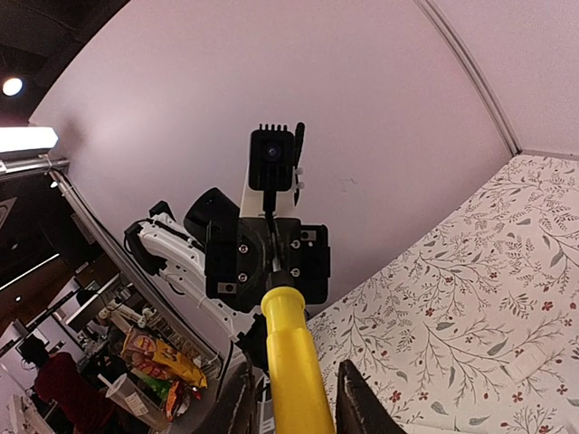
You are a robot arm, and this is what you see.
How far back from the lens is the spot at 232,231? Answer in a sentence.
In camera coordinates, the spot at 232,231 has a depth of 23.9 centimetres.
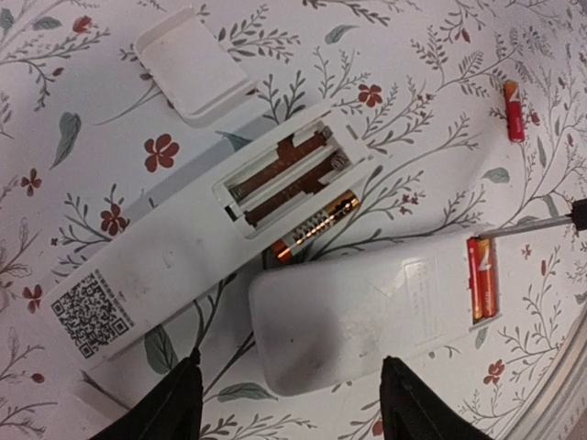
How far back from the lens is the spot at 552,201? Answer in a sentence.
In camera coordinates, the spot at 552,201 has a depth of 17.3 centimetres.
